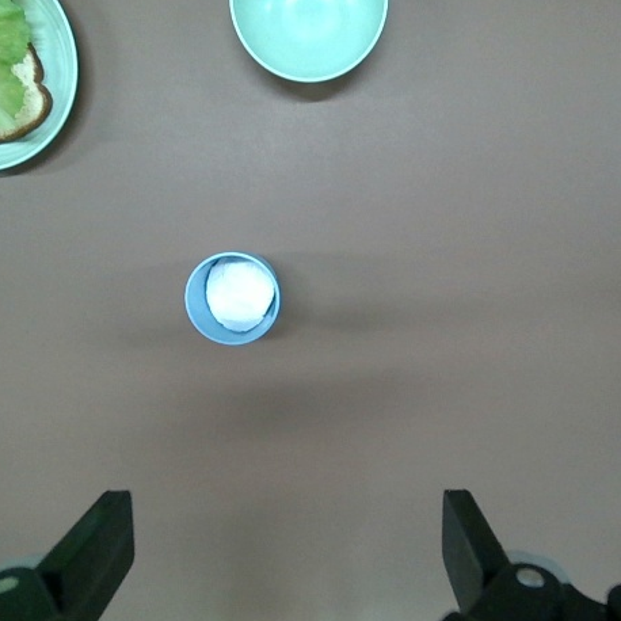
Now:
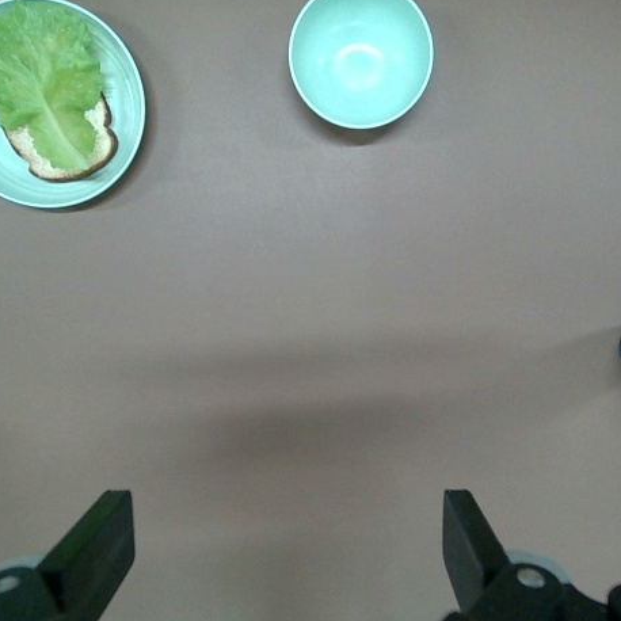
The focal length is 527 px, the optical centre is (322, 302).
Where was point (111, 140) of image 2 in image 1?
[44, 97]
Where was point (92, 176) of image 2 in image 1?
[26, 138]
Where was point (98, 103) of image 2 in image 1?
[26, 56]
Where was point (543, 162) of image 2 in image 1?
[512, 117]
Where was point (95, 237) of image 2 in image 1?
[33, 204]
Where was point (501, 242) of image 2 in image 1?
[467, 204]
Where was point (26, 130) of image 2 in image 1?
out of view
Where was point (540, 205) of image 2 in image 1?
[509, 164]
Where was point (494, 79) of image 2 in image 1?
[459, 26]
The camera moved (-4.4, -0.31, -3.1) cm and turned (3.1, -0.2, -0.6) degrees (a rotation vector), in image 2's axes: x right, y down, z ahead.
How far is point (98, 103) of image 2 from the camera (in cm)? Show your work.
In image 1: (26, 56)
Lens distortion: small
Corrected for the turn = (26, 56) rotated by (-3.1, 0.2, 0.6) degrees = (38, 87)
Disparity in x = 38 - 98 = -60 px
Pixels from centre = 38 - 322 = -284 px
Depth = (focal length * move right - pixels from centre * move ahead) / disparity = (527 * (-4.4) - (-284) * (-3.1)) / (-60) = (-2318.8 - 880.4) / (-60) = -3199.2 / (-60) = 53.3 cm
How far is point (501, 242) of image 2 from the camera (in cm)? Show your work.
In image 1: (467, 204)
Lens distortion: small
Corrected for the turn = (467, 204) rotated by (-3.1, 0.2, 0.6) degrees = (469, 235)
Disparity in x = 469 - 501 = -32 px
Pixels from centre = 469 - 322 = 147 px
Depth = (focal length * move right - pixels from centre * move ahead) / disparity = (527 * (-4.4) - 147 * (-3.1)) / (-32) = (-2318.8 - (-455.7)) / (-32) = -1863.1 / (-32) = 58.2 cm
